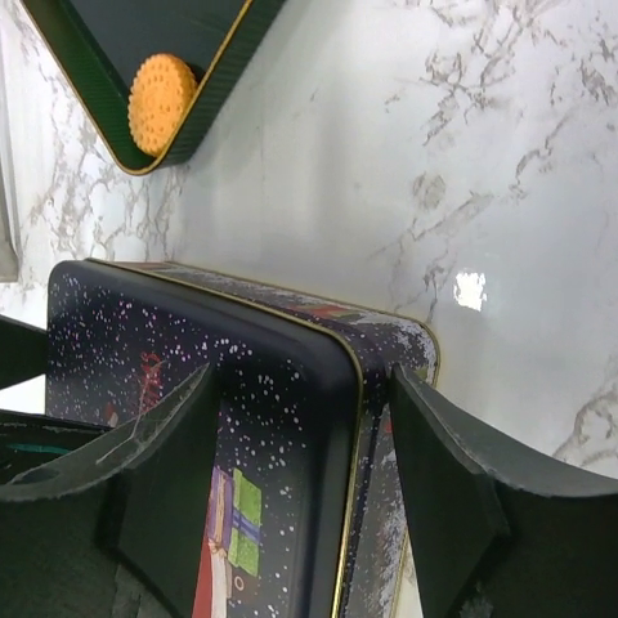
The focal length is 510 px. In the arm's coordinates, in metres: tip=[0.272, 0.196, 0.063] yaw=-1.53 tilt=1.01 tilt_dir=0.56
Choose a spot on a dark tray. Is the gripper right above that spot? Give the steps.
Dark tray: pixel (101, 39)
Spot straight below the gripper: (305, 380)
Error right in the image ≈ -0.194 m
Error up in the image ≈ 0.178 m
Image right, in the arm's axes = (cos(yaw), sin(yaw)) = (cos(-1.53), sin(-1.53)) = (0.041, -0.999)
Image up, in the arm's axes = (-sin(yaw), cos(yaw)) = (0.999, 0.041)
Move = error right * image right + error up * image up = -0.194 * (0.041, -0.999) + 0.178 * (0.999, 0.041) = (0.170, 0.201) m
Goal = tip + move = (0.272, 0.196) + (0.170, 0.201) = (0.442, 0.397) m
Distance to move = sqrt(0.170^2 + 0.201^2) = 0.263 m
Lined up (within 0.02 m)? 0.263 >= 0.02, so no
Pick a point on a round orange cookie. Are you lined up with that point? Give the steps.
Round orange cookie: pixel (164, 89)
Spot straight below the gripper: (305, 380)
Error right in the image ≈ -0.114 m
Error up in the image ≈ 0.124 m
Image right, in the arm's axes = (cos(yaw), sin(yaw)) = (cos(-1.53), sin(-1.53)) = (0.041, -0.999)
Image up, in the arm's axes = (-sin(yaw), cos(yaw)) = (0.999, 0.041)
Move = error right * image right + error up * image up = -0.114 * (0.041, -0.999) + 0.124 * (0.999, 0.041) = (0.119, 0.119) m
Goal = tip + move = (0.272, 0.196) + (0.119, 0.119) = (0.391, 0.315) m
Distance to move = sqrt(0.119^2 + 0.119^2) = 0.168 m
Lined up (within 0.02 m)? 0.168 >= 0.02, so no
